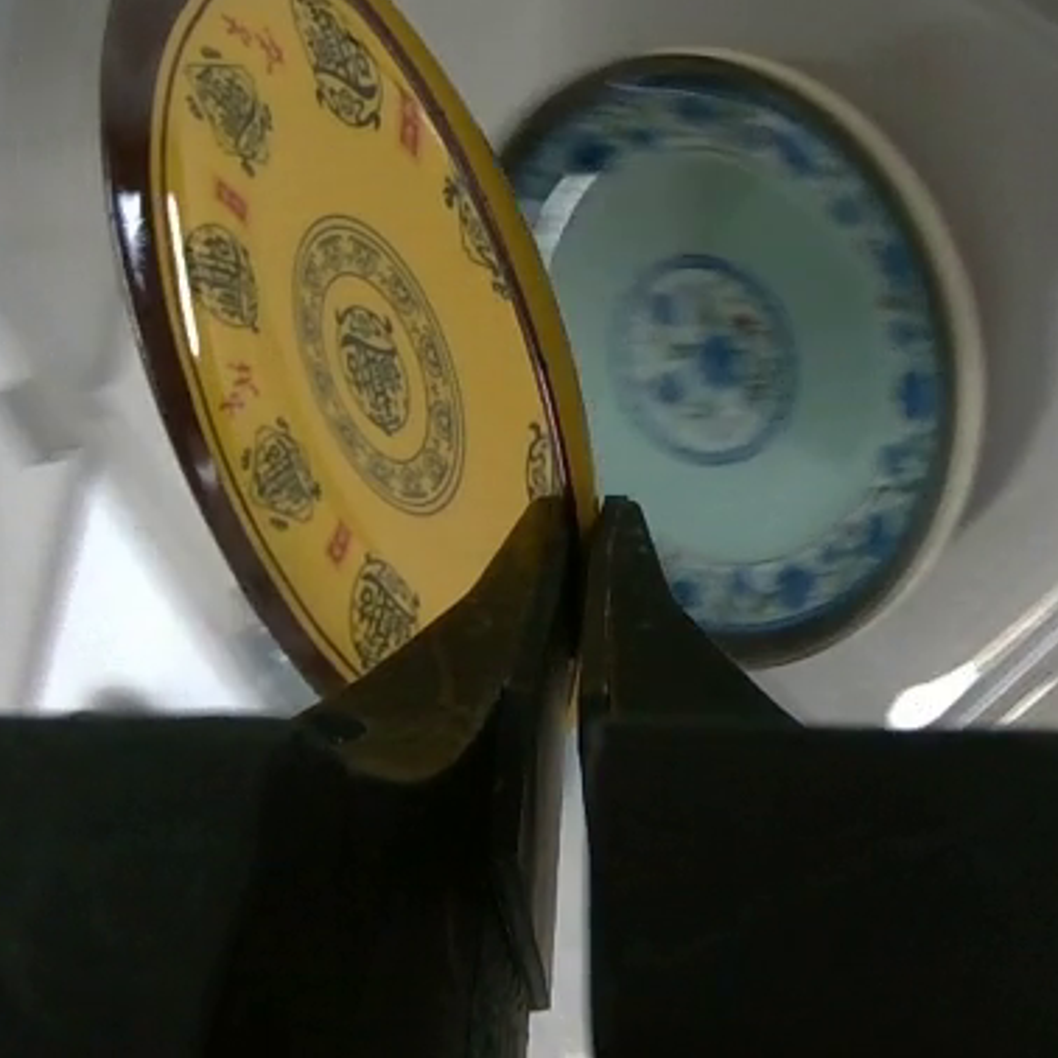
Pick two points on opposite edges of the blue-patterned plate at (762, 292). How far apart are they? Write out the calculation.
Physical span: about 13.3 cm
Edges: (684, 54), (857, 622)
Span in the image = sqrt((857 - 684)^2 + (622 - 54)^2) = 594 px
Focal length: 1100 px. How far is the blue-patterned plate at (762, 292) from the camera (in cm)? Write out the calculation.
Depth = focal length * physical span / span in the image = 1100 * 13.3 / 594 = 24.6 cm
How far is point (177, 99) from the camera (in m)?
0.19
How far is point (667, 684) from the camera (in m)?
0.08
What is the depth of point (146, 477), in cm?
49.4
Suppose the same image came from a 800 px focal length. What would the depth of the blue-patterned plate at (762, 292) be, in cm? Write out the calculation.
Depth = focal length * physical span / span in the image = 800 * 13.3 / 594 = 17.9 cm
